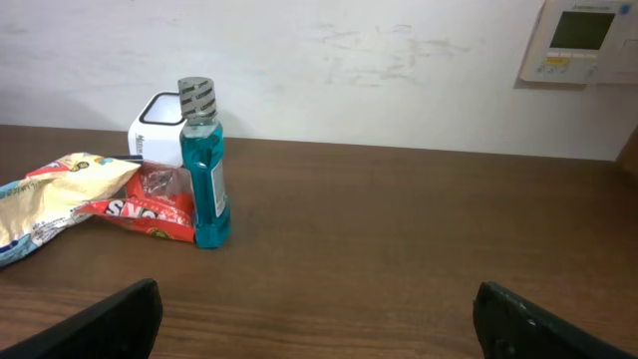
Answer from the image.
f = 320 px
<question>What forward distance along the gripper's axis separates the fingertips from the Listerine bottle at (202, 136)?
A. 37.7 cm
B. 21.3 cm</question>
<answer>B</answer>
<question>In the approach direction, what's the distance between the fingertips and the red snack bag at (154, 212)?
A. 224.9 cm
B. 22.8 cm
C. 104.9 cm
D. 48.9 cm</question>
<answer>B</answer>
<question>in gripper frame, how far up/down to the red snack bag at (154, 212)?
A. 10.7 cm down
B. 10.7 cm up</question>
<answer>A</answer>
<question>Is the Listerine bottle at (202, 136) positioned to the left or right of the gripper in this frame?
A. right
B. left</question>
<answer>B</answer>
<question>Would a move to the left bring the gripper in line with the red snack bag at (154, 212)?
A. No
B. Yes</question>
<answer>B</answer>
